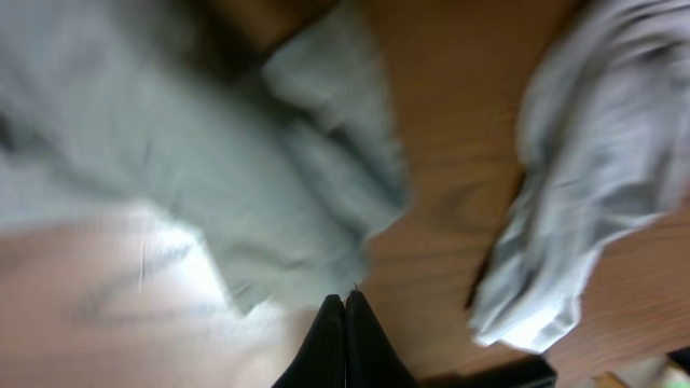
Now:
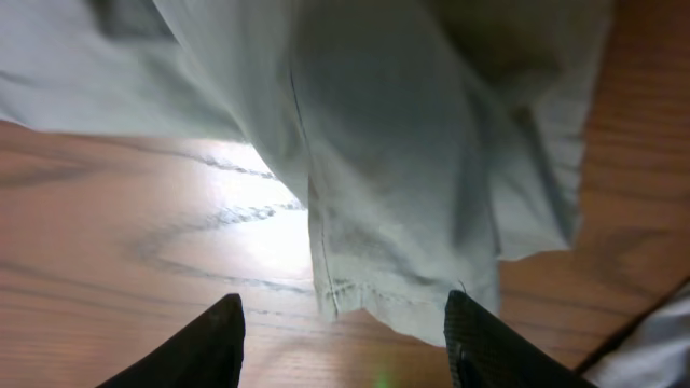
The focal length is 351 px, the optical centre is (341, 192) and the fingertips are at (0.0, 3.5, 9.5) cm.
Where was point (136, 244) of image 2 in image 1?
[80, 309]
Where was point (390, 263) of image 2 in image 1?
[268, 258]
